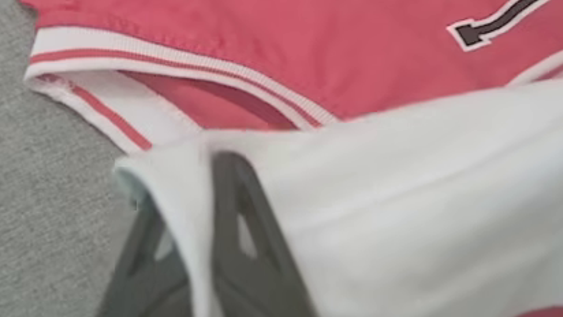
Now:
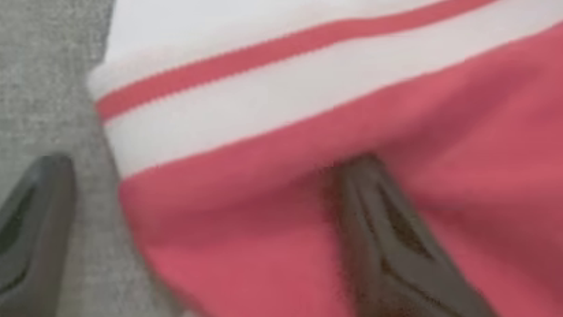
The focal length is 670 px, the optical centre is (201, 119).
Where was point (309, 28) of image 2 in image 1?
hidden
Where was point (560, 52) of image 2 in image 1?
hidden
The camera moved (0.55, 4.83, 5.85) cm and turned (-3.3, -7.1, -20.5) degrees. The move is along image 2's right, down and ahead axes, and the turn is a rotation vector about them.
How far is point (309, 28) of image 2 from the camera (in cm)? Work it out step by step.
Same point in image 1: hidden, so can't triangulate
Estimated depth ≈ 10.5 cm
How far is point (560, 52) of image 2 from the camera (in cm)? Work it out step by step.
Same point in image 1: hidden, so can't triangulate
Estimated depth ≈ 10.5 cm
